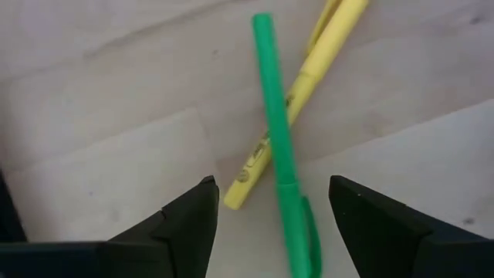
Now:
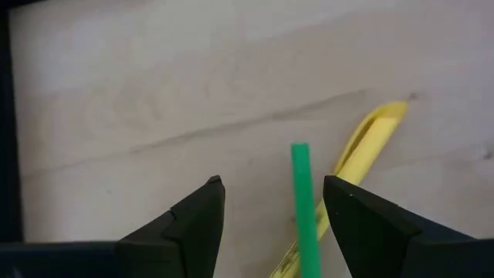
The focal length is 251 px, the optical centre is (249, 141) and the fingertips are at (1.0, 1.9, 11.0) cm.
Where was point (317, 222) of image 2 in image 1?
[287, 106]
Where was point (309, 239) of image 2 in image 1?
[280, 123]
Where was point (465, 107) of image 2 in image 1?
out of view
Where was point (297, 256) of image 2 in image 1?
[269, 141]
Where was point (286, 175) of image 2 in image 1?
[253, 61]
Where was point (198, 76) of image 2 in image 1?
out of view
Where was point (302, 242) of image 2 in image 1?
[273, 131]
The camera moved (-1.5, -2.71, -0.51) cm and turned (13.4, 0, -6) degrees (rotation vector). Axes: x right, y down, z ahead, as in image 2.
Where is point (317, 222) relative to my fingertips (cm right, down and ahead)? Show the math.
Match in image 1: (287, 106)
Lens distortion: small
With the camera's turn undone = (287, 106) rotated by (-13.4, 0, 6) degrees = (287, 169)
Parallax in y = 169 - 222 = -53 px
Pixels from centre = 169 - 141 = 28 px
Depth = (focal length * move down - pixels from centre * move ahead) / parallax = (251 * (-2.71) - 28 * (-0.51)) / (-53) = (-680.21 - (-14.28)) / (-53) = -665.93 / (-53) = 12.6 cm
Right of the camera = (x - centre x) * depth / focal length = (317 - 249) * 12.6 / 251 = 3.4 cm
Down from the camera = (y - centre y) * depth / focal length = (222 - 141) * 12.6 / 251 = 4.1 cm
From the fingertips = (right, down, depth) - fingertips = (3.4, 4.1, 12.6) - (1.0, 1.9, 11.0) = (2.4, 2.2, 1.6) cm
Is that point where the fingertips would close? no
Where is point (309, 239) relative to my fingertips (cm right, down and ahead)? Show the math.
Match in image 1: (280, 123)
Lens distortion: small
With the camera's turn undone = (280, 123) rotated by (-13.4, 0, 6) degrees = (279, 185)
Parallax in y = 185 - 239 = -54 px
Pixels from centre = 185 - 141 = 44 px
Depth = (focal length * move down - pixels from centre * move ahead) / parallax = (251 * (-2.71) - 44 * (-0.51)) / (-54) = (-680.21 - (-22.44)) / (-54) = -657.77 / (-54) = 12.2 cm
Right of the camera = (x - centre x) * depth / focal length = (309 - 249) * 12.2 / 251 = 2.9 cm
Down from the camera = (y - centre y) * depth / focal length = (239 - 141) * 12.2 / 251 = 4.8 cm
From the fingertips = (right, down, depth) - fingertips = (2.9, 4.8, 12.2) - (1.0, 1.9, 11.0) = (1.9, 2.9, 1.2) cm
Is that point where the fingertips would close? no
